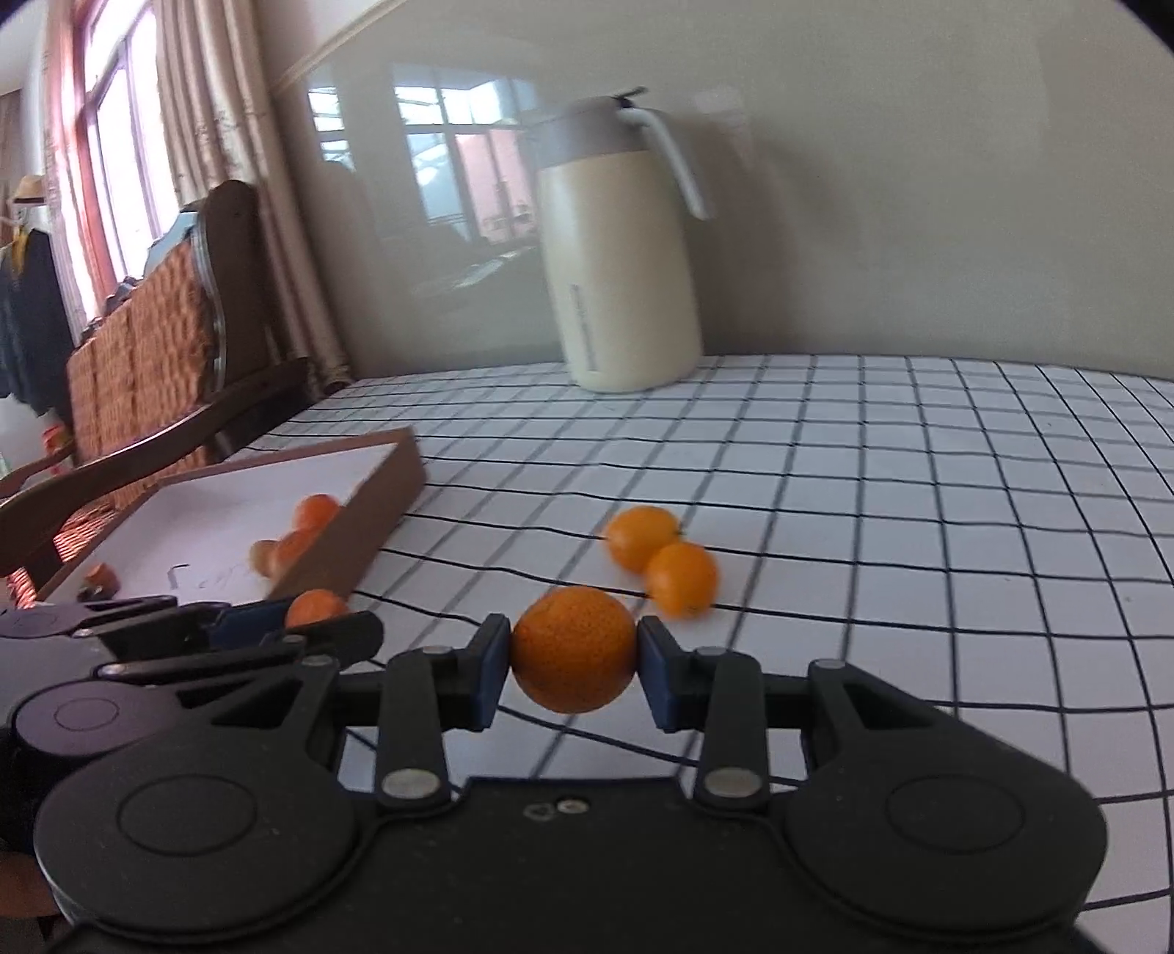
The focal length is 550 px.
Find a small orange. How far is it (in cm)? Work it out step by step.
Location: (637, 531)
Opposite edges: (612, 558), (666, 510)
Size in the image = √((666 - 612)² + (558 - 510)²) = 72 px
Real size ≈ 3.3 cm
Distance = focal length × real size / size in the image = 550 × 3.3 / 72 = 25.2 cm
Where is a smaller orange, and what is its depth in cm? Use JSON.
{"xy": [315, 505], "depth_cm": 32.8}
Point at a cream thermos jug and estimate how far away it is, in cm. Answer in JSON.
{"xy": [609, 223], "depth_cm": 41.5}
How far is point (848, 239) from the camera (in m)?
0.436
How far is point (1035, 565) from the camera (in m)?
0.191
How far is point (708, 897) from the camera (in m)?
0.040
